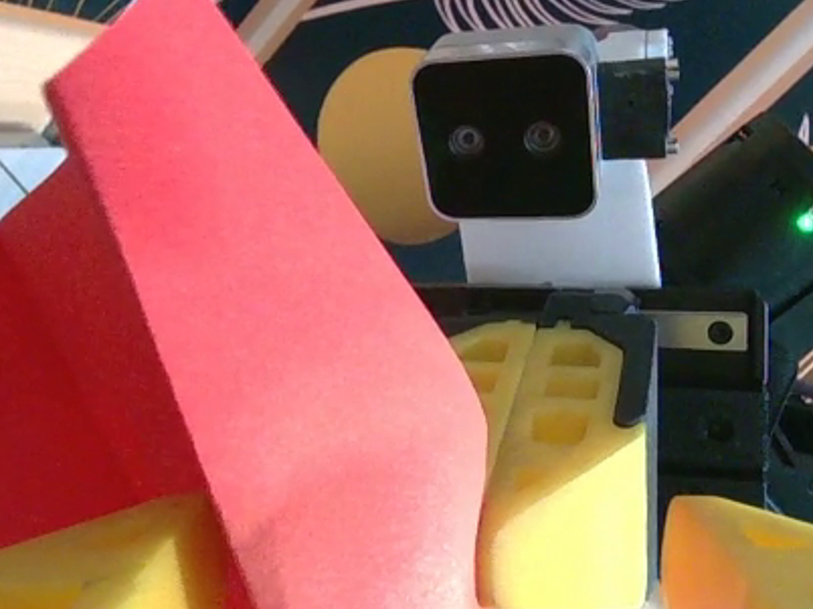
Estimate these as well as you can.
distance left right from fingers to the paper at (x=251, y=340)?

left by 1.9cm

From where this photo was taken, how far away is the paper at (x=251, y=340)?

7.9cm

